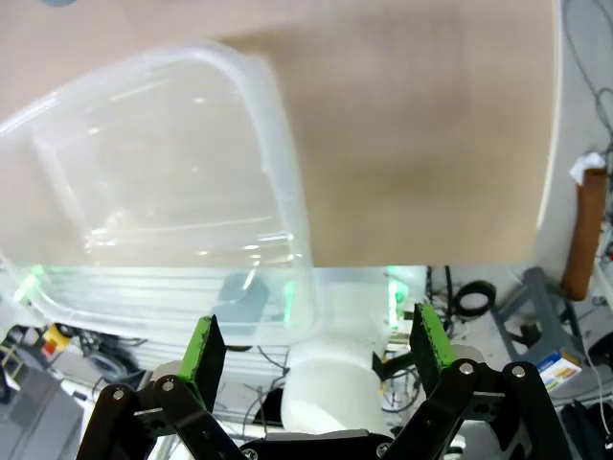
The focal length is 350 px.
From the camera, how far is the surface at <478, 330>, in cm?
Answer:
About 156.6 cm from the camera.
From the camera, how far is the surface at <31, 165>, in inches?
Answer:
I'd say 12.2 in.
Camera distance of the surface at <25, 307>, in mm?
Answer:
The depth is 629 mm.
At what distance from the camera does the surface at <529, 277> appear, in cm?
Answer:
Maybe 134.9 cm.
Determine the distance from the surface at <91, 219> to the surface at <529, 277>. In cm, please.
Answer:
My estimate is 162.1 cm.
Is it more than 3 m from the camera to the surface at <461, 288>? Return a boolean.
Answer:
False
